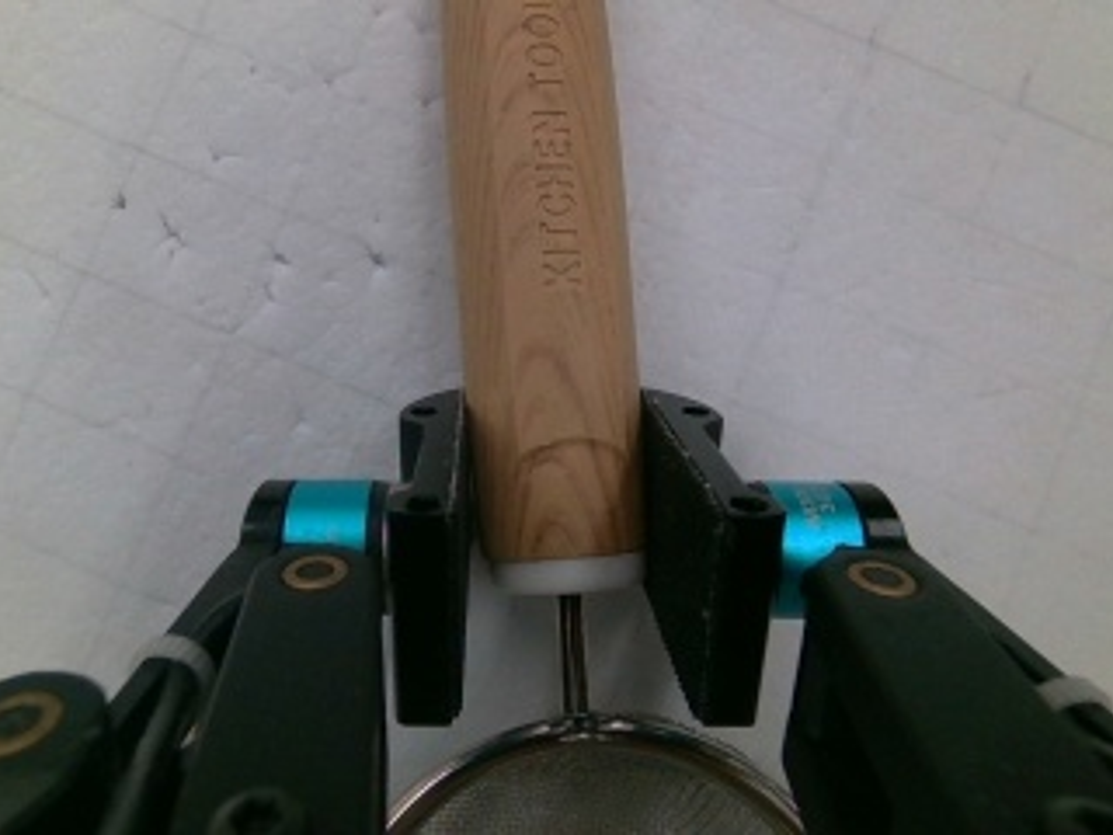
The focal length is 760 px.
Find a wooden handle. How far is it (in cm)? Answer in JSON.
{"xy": [526, 64], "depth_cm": 8.5}
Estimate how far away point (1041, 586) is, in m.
0.111
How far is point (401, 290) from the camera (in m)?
0.111
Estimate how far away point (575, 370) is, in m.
0.081
